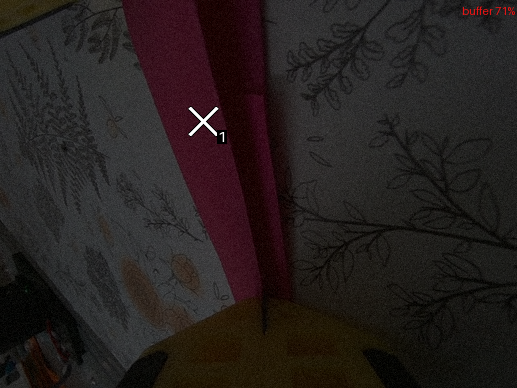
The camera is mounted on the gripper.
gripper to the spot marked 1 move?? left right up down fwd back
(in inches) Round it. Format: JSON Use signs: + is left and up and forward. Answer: {"left_in": 1, "up_in": 2, "forward_in": 1}
